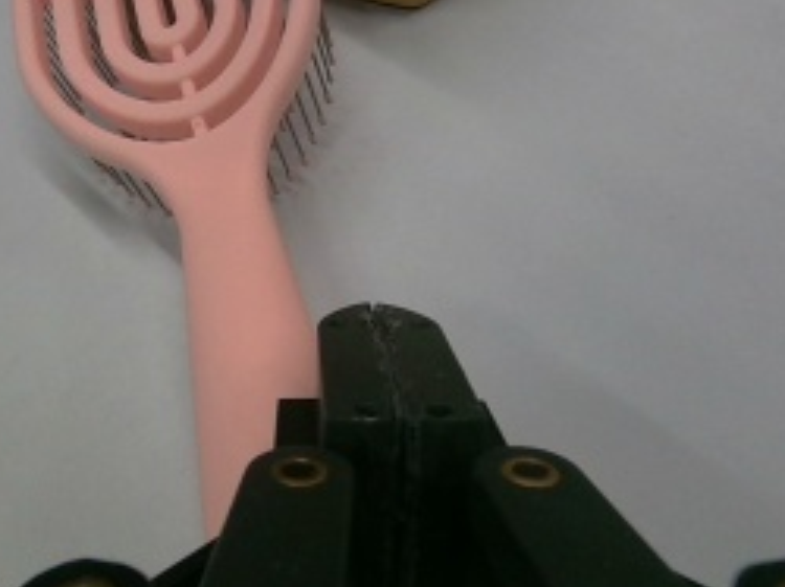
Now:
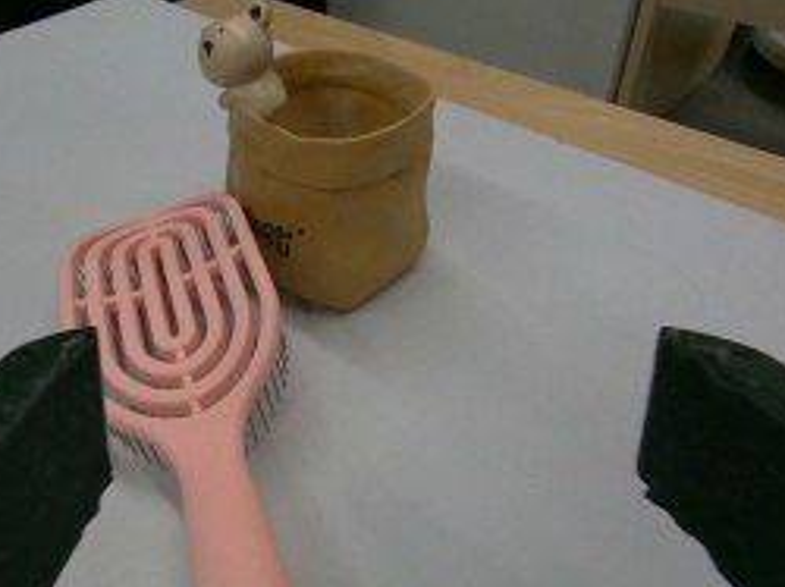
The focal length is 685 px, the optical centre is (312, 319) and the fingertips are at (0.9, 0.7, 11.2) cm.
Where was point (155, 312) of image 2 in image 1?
out of view
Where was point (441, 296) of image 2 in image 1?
out of view
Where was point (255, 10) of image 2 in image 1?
out of view
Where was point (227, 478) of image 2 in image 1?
[240, 218]
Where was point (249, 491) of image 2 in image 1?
[277, 234]
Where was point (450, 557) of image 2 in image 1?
[549, 326]
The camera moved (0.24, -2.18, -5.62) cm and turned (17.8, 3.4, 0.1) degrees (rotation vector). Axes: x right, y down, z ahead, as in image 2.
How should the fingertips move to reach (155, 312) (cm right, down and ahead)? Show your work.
Match in image 1: out of view, so can't triangulate
Depth by eye ≈ 22.8 cm
Right of the camera = (x - centre x) · depth / focal length = (155 - 312) · 22.8 / 685 = -5.2 cm
Down from the camera = (y - centre y) · depth / focal length = (312 - 319) · 22.8 / 685 = -0.2 cm
From the fingertips = (right, down, depth) - fingertips = (-5.2, -0.2, 22.8) - (0.9, 0.7, 11.2) = (-6.1, -0.9, 11.6) cm
Between the fingers? no
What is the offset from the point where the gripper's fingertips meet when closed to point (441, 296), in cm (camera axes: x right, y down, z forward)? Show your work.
Match in image 1: out of view, so can't triangulate
Depth by eye ≈ 27.6 cm
Right of the camera = (x - centre x) · depth / focal length = (441 - 312) · 27.6 / 685 = 5.2 cm
Down from the camera = (y - centre y) · depth / focal length = (296 - 319) · 27.6 / 685 = -0.9 cm
From the fingertips = (right, down, depth) - fingertips = (5.2, -0.9, 27.6) - (0.9, 0.7, 11.2) = (4.3, -1.6, 16.4) cm
Between the fingers? no
